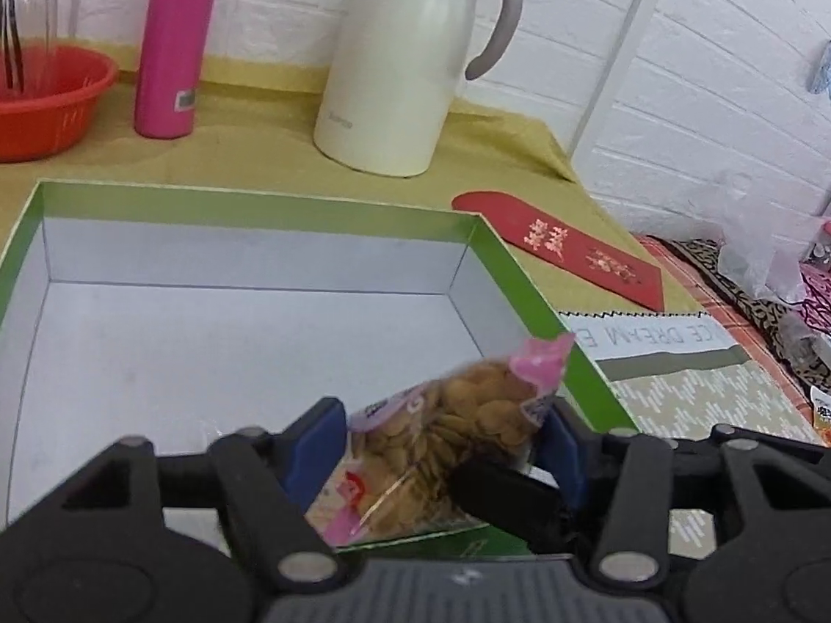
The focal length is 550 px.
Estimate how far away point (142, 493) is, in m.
0.069
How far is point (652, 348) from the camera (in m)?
0.438
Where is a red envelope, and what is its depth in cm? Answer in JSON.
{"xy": [563, 247], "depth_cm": 54.2}
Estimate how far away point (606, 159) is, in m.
0.824
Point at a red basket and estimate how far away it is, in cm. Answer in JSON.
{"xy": [23, 103], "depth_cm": 29.6}
